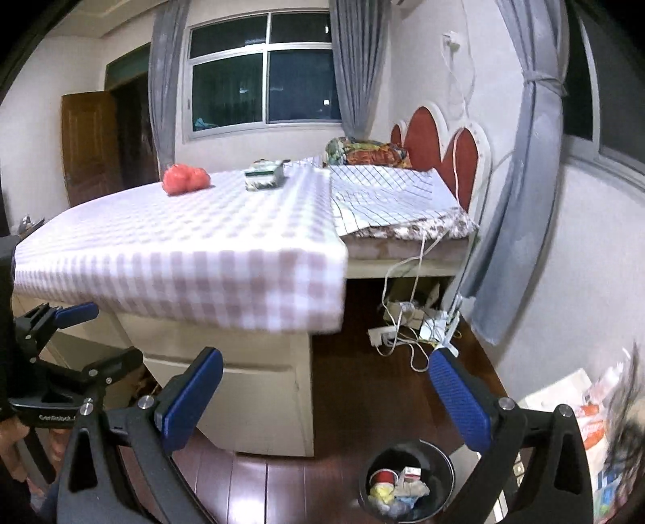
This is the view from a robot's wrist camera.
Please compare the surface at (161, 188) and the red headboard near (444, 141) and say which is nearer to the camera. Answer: The surface at (161, 188).
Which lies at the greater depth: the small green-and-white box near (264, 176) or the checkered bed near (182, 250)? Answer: The small green-and-white box.
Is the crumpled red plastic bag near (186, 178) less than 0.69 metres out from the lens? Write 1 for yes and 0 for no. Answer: 1
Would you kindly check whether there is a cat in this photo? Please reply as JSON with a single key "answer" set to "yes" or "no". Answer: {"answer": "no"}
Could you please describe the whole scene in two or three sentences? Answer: This is a room with pale walls, grey curtains and a dark wooden floor, with a large piece of furniture draped in purple-and-white checkered cloth. Behind it are a red-and-white headboard and white cables that hang down to a tangle near the floor. Black gripper parts with blue pads are in the foreground, near a dark bin holding some rubbish.
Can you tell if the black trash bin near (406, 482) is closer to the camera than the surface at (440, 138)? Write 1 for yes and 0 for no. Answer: 1
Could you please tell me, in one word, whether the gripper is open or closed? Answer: Open
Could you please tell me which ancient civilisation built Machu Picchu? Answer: The Inca civilisation
